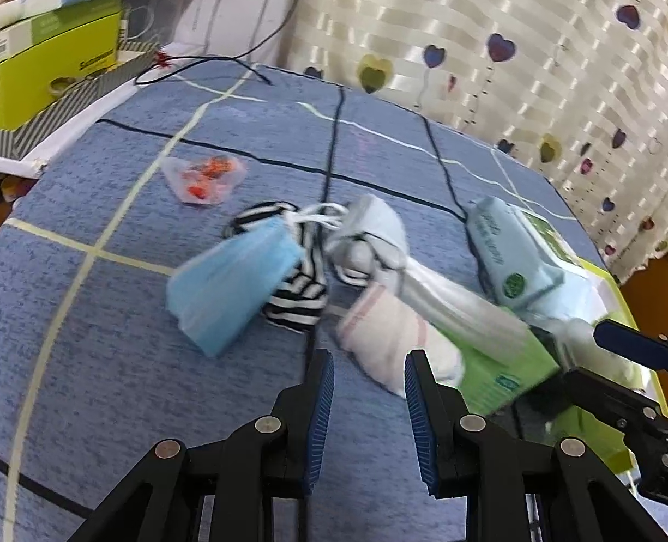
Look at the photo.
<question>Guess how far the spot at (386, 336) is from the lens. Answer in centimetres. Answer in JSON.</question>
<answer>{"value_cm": 18.1}</answer>
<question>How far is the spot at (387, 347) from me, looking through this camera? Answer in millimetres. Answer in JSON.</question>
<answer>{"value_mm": 179}</answer>
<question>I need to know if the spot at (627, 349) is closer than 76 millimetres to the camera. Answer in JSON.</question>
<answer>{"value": false}</answer>
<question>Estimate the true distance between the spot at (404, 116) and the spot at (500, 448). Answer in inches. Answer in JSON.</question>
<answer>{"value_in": 22.4}</answer>
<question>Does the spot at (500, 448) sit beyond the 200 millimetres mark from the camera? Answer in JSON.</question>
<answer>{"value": false}</answer>
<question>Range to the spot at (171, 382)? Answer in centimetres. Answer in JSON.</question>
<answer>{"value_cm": 16.3}</answer>
